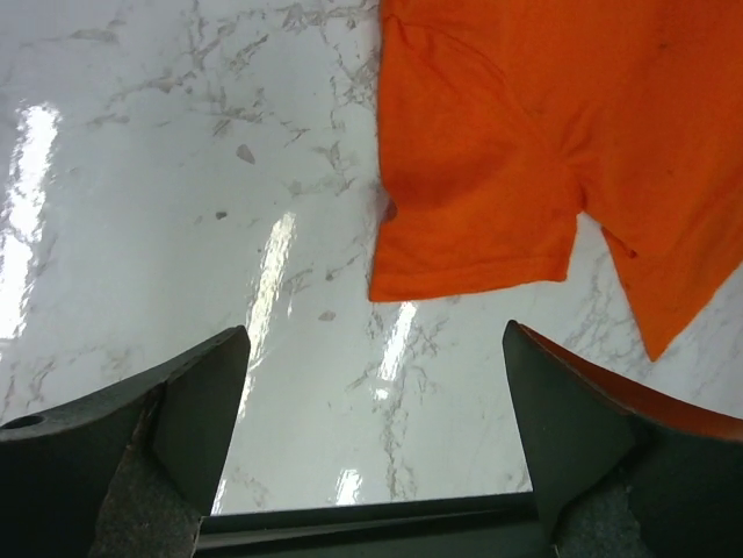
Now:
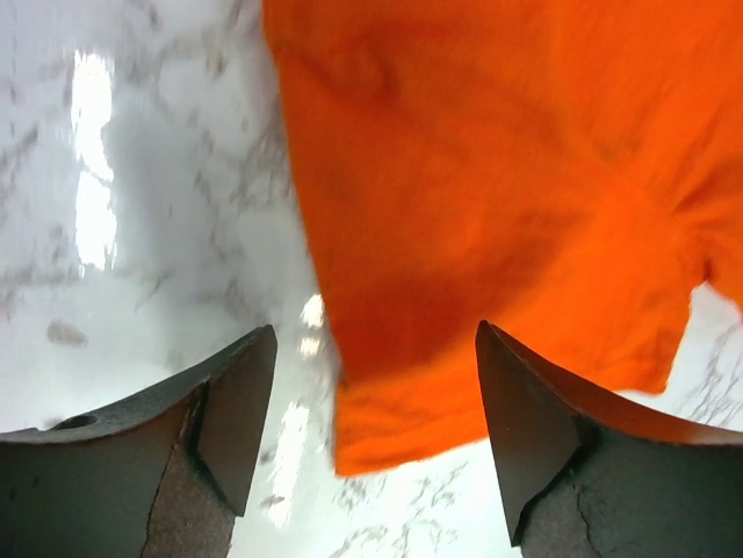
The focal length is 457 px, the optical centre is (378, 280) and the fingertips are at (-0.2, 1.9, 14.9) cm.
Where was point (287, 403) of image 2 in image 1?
[349, 236]
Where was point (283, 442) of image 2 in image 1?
[341, 267]
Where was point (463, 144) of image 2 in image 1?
[459, 90]
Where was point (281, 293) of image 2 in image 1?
[359, 156]
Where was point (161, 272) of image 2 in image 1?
[302, 128]
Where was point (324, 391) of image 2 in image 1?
[370, 233]
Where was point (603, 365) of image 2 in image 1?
[529, 255]
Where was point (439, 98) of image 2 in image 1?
[450, 61]
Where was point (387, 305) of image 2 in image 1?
[413, 177]
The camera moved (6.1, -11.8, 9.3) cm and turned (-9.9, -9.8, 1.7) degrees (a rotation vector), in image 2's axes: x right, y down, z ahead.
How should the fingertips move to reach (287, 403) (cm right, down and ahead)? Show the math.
In image 1: (349, 236)
Lens distortion: small
Corrected for the turn = (349, 236) rotated by (9.9, 9.8, -1.7) degrees = (425, 153)
Disparity in y = 153 - 403 = -250 px
Pixels from centre = 153 - 280 = -127 px
Depth = (focal length * move down - pixels from centre * move ahead) / disparity = (457 * (-11.8) - (-127) * 9.3) / (-250) = (-5392.6 - (-1181.1)) / (-250) = -4211.5 / (-250) = 16.8 cm
Right of the camera = (x - centre x) * depth / focal length = (287 - 378) * 16.8 / 457 = -3.3 cm
Down from the camera = (y - centre y) * depth / focal length = (403 - 280) * 16.8 / 457 = 4.5 cm
From the fingertips = (right, down, depth) - fingertips = (-3.3, 4.5, 16.8) - (-0.2, 1.9, 14.9) = (-3.1, 2.6, 1.9) cm
If I closed now, would that point be between the fingertips? no
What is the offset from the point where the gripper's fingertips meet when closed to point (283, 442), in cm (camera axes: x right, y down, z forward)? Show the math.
In image 1: (341, 267)
Lens distortion: small
Corrected for the turn = (341, 267) rotated by (9.9, 9.8, -1.7) degrees = (418, 187)
Disparity in y = 187 - 442 = -255 px
Pixels from centre = 187 - 280 = -93 px
Depth = (focal length * move down - pixels from centre * move ahead) / disparity = (457 * (-11.8) - (-93) * 9.3) / (-255) = (-5392.6 - (-864.9)) / (-255) = -4527.7 / (-255) = 17.8 cm
Right of the camera = (x - centre x) * depth / focal length = (283 - 378) * 17.8 / 457 = -3.7 cm
Down from the camera = (y - centre y) * depth / focal length = (442 - 280) * 17.8 / 457 = 6.3 cm
From the fingertips = (right, down, depth) - fingertips = (-3.7, 6.3, 17.8) - (-0.2, 1.9, 14.9) = (-3.5, 4.4, 2.9) cm
If I closed now, would that point be between the fingertips? no
